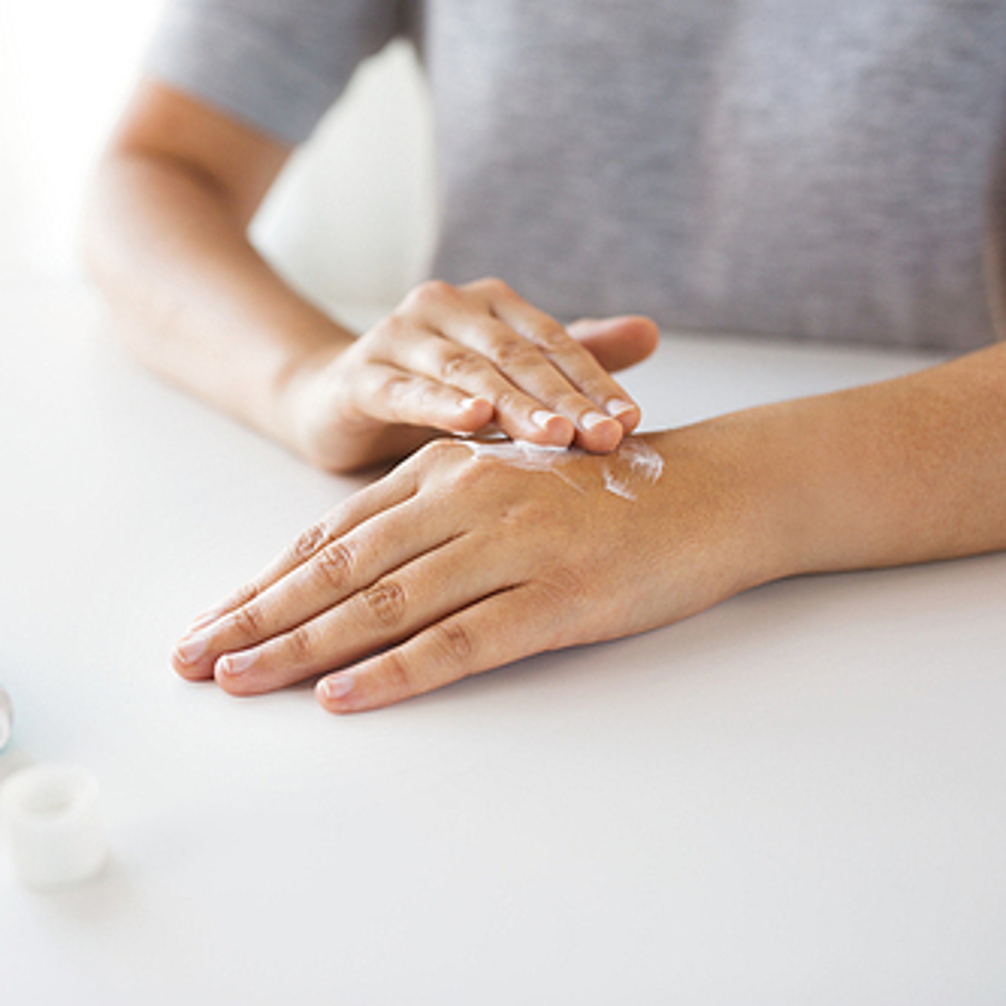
**Question:** I'd like the distance from the camera to the white plastic cap at (x=52, y=826).
**Answer:** 405 mm.

**Question:** Is the breadth of the white plastic cap at (x=52, y=826) smaller than 13 mm? (yes/no)
**Answer:** No.

